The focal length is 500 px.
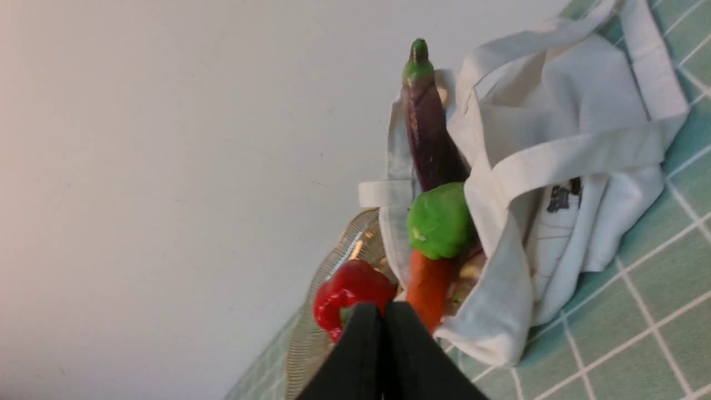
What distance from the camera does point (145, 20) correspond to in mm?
511

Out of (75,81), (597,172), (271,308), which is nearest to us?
(597,172)

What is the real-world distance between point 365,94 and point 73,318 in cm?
55.2

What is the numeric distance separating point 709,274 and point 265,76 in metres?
0.44

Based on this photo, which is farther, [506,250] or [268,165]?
[268,165]

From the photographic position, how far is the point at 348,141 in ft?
2.03

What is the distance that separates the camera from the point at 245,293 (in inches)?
29.39

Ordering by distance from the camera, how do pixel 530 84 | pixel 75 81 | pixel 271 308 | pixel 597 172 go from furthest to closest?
pixel 271 308 → pixel 75 81 → pixel 530 84 → pixel 597 172

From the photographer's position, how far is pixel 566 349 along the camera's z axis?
0.34 meters

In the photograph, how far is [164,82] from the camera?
0.55m

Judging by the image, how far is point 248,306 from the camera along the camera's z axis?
76.2 cm

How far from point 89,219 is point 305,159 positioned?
0.951 ft

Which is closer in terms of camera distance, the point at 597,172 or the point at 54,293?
the point at 597,172

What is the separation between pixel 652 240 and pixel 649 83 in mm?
141

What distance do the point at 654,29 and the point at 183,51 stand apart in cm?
44.5

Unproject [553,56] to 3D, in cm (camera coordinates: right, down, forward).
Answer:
(16.0, -12.0, 40.7)

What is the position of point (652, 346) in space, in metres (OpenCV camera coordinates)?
(0.170, 0.081, 0.289)

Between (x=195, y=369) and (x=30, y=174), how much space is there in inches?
15.89

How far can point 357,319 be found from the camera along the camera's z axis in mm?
107

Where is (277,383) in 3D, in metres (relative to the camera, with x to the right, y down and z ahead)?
(-0.105, 0.242, 0.686)

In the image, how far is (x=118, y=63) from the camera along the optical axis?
0.53 metres

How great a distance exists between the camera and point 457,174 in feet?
1.43

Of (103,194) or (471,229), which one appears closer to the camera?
(471,229)
